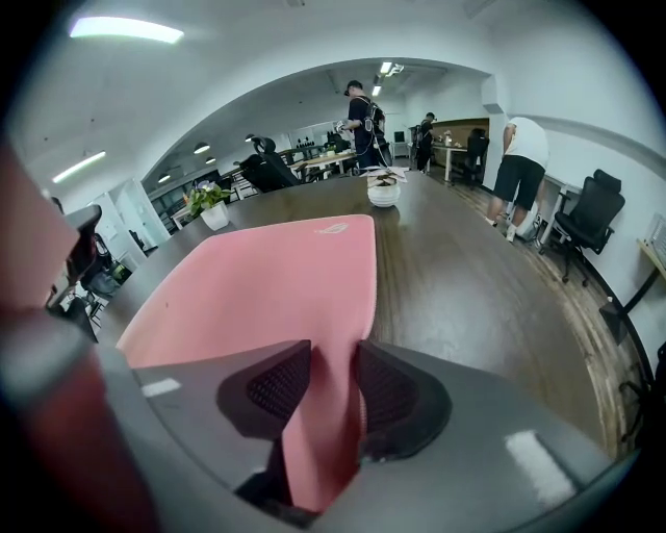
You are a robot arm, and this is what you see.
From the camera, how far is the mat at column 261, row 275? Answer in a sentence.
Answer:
Looking through the camera, the mat at column 261, row 275 is about 0.194 m away.
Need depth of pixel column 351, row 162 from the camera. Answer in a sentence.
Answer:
The range from the camera to pixel column 351, row 162 is 3.119 m.
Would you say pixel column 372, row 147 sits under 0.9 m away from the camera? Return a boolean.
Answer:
false
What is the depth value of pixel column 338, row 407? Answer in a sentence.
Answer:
The camera sees pixel column 338, row 407 at a depth of 0.079 m.
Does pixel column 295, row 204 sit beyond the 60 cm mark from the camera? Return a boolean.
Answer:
false
